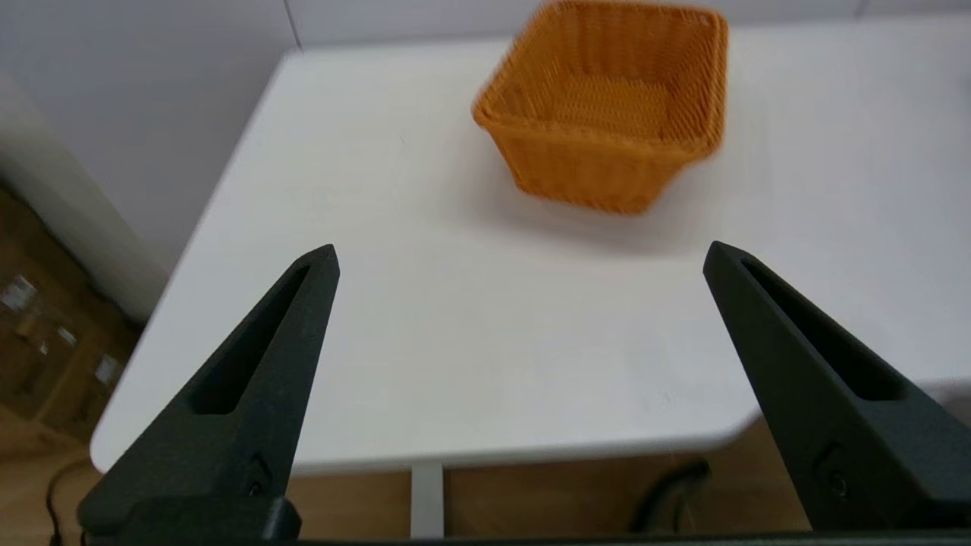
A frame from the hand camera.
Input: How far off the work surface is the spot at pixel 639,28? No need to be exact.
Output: It's 7cm up.
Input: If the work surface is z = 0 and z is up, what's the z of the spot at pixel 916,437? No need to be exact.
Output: Its height is 23cm.
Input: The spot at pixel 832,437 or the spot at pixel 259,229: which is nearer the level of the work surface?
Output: The spot at pixel 259,229 is lower.
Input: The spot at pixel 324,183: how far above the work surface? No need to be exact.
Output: Its height is 0cm.
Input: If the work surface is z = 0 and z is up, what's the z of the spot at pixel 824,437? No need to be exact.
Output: Its height is 22cm.
